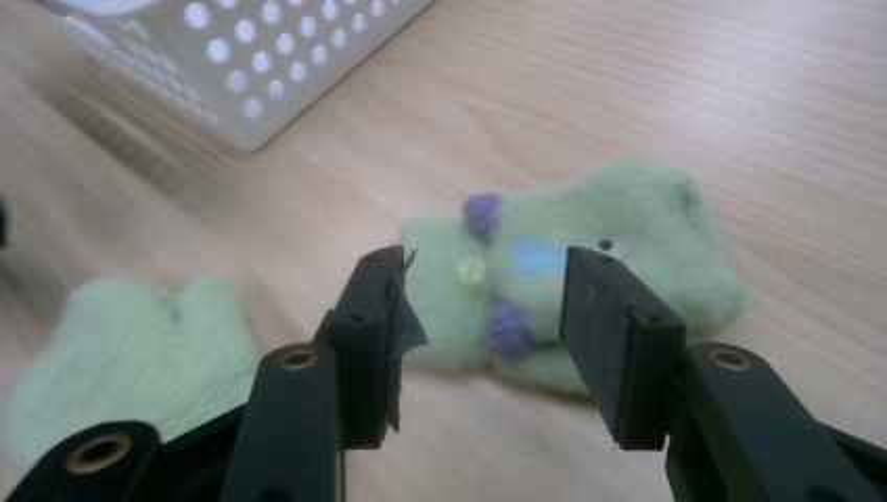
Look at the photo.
Prompt: What would you say the width of the purple nub at (509, 327) is?
Response: 1.3 centimeters

Prompt: Is the purple nub at (509, 327) or the white perforated plastic basket the nearer one?
Response: The purple nub

